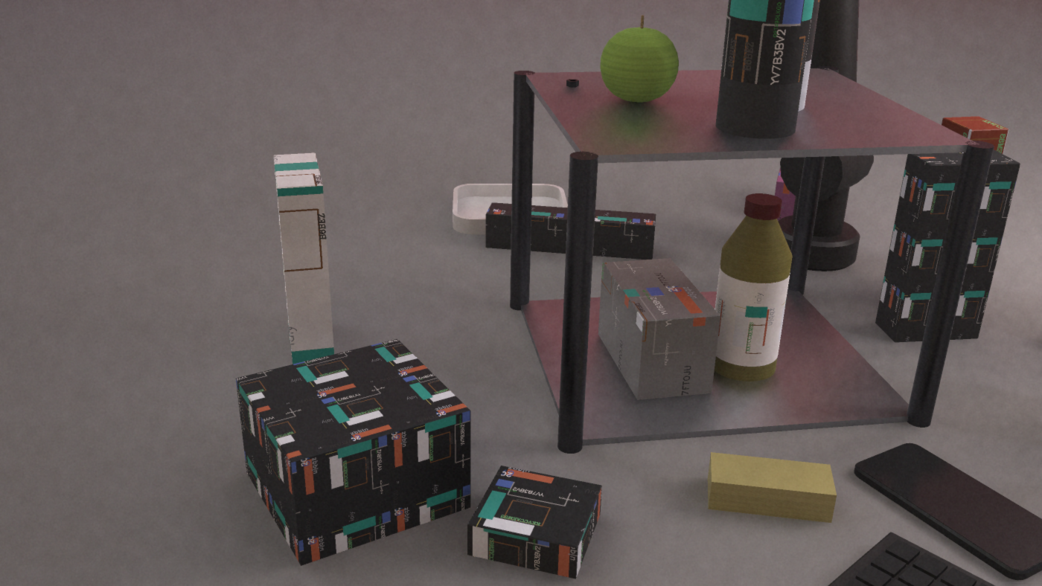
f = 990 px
From the viewpoint of this photo, the bottle seen at (752,292) is 838 mm away.
For the bottle seen at (752,292), the width is 58 mm.
Seen from the camera, the box seen at (354,447) lies at a depth of 638 mm.
The object referred to as the bottle seen at (752,292) is roughly 165 mm long.
